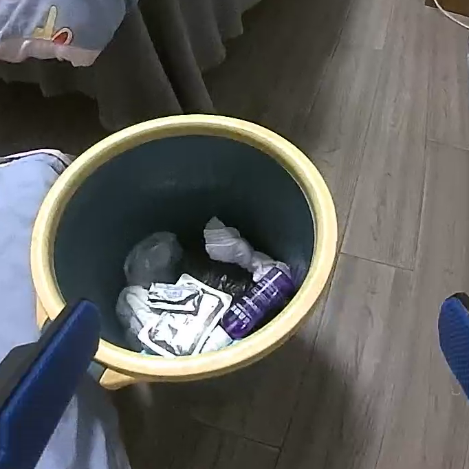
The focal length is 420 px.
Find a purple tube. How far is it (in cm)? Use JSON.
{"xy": [276, 286], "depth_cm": 45.3}
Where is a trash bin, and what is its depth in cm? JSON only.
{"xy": [169, 174], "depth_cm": 45.0}
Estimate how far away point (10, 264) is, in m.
0.337
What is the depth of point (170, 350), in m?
0.420
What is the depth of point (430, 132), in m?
0.808
